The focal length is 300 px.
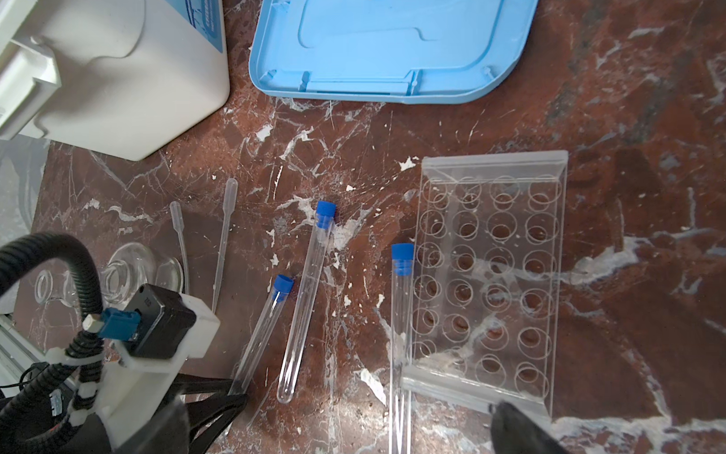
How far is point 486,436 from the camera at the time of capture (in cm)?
19.1

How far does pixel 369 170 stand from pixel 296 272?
10.5cm

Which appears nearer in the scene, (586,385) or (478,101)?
(586,385)

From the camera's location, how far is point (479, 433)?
0.631ft

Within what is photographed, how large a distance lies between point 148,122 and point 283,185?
0.177m

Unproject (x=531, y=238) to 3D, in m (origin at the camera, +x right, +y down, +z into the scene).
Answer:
(0.102, 0.007, 0.197)

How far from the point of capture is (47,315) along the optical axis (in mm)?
443

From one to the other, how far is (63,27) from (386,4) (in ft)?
0.796

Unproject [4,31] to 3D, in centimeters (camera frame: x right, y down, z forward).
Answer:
(-23.7, -12.1, 18.4)

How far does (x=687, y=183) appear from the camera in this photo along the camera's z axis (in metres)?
0.178

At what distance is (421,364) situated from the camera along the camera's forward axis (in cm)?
21.0

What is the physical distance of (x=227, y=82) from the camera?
328 millimetres

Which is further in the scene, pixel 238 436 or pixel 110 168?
pixel 110 168

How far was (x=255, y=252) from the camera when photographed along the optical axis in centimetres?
28.7

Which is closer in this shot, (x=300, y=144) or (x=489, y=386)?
(x=489, y=386)

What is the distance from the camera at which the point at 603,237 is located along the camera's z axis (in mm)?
186

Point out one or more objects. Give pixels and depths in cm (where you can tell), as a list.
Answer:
- held tube (263, 330): 27.0 cm
- clear many-holed rack (489, 278)

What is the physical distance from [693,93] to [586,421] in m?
0.175
